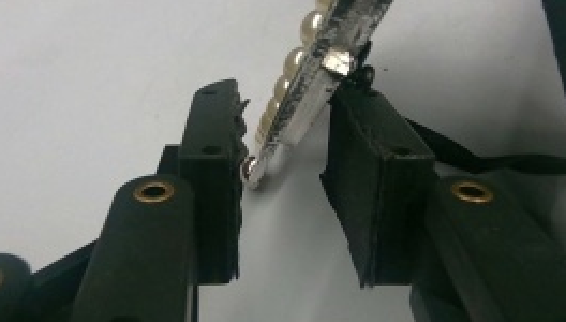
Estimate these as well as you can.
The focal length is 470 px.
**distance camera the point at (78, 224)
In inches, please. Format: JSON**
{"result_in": 6.5}

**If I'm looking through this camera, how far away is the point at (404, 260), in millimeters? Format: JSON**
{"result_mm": 89}

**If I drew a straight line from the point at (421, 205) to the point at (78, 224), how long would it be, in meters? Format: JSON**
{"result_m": 0.128}

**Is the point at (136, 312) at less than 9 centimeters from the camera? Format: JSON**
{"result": true}

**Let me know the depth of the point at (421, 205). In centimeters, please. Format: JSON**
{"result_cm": 8.5}

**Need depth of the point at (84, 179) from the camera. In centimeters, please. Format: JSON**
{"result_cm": 17.7}

